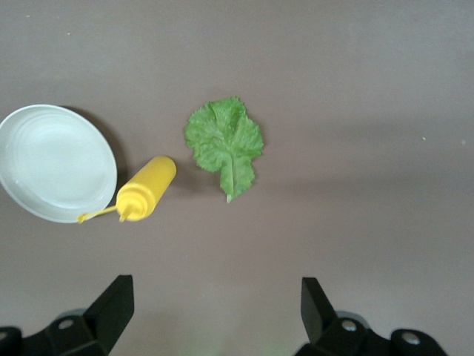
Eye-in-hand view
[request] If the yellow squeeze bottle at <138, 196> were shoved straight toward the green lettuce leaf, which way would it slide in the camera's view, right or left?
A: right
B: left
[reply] A: right
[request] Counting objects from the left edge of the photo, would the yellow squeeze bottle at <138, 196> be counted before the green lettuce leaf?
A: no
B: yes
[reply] B: yes
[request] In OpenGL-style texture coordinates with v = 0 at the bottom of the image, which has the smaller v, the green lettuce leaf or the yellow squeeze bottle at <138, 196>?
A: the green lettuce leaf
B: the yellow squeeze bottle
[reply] B: the yellow squeeze bottle
